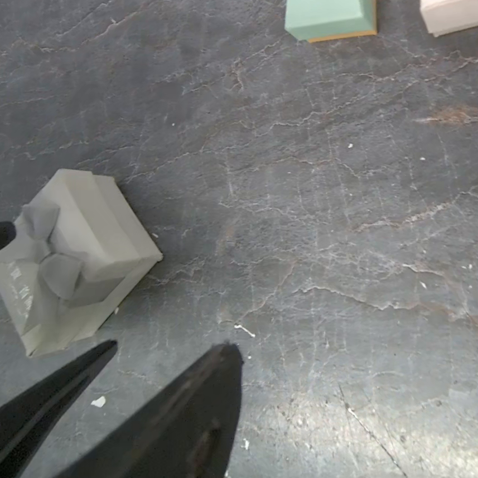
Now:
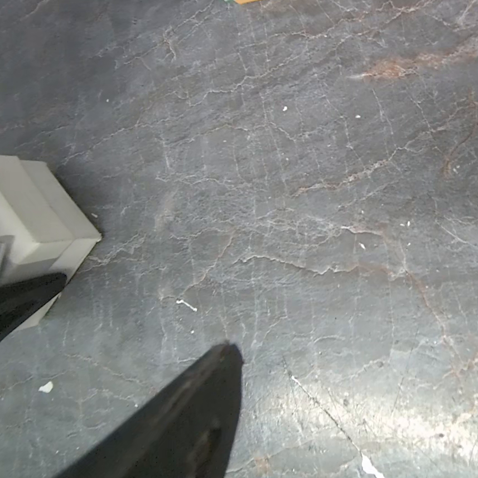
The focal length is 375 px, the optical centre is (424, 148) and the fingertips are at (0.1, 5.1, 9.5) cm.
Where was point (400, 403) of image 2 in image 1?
[457, 443]
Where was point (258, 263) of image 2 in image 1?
[318, 294]
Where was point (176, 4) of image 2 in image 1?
[245, 37]
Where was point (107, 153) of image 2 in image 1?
[171, 175]
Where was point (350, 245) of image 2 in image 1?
[411, 283]
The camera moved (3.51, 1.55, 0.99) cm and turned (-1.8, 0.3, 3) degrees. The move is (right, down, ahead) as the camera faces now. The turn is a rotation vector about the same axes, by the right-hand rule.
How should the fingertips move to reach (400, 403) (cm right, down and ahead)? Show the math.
Same point in image 1: (457, 443)
Lens distortion: small
Without the rotation = (457, 443) rotated by (1.8, -0.3, -3) degrees = (469, 422)
Shift in x = 469 - 400 = 69 px
Pixels from centre = 469 - 424 = 45 px
Depth = (focal length * move right - pixels from centre * move ahead) / shift = (375 * 3.51 - 45 * 0.99) / 69 = (1316.25 - 44.55) / 69 = 1271.7 / 69 = 18.4 cm
Right of the camera: about -1.2 cm
Down from the camera: about 11.7 cm
Offset = (right, down, depth) - fingertips = (-1.2, 11.7, 18.4) - (0.1, 5.1, 9.5) = (-1.3, 6.6, 8.9) cm
If I closed now, would that point be between the fingertips? no
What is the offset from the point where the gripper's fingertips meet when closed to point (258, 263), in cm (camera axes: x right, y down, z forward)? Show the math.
Same point in image 1: (318, 294)
Lens distortion: small
Without the rotation = (318, 294) rotated by (1.8, -0.3, -3) degrees = (325, 286)
Shift in x = 325 - 258 = 67 px
Pixels from centre = 325 - 424 = -99 px
Depth = (focal length * move right - pixels from centre * move ahead) / shift = (375 * 3.51 - (-99) * 0.99) / 67 = (1316.25 - (-98.01)) / 67 = 1414.26 / 67 = 21.1 cm
Right of the camera: about -9.4 cm
Down from the camera: about 6.1 cm
Offset = (right, down, depth) - fingertips = (-9.4, 6.1, 21.1) - (0.1, 5.1, 9.5) = (-9.5, 1.0, 11.6) cm
If I closed now, would that point be between the fingertips? no
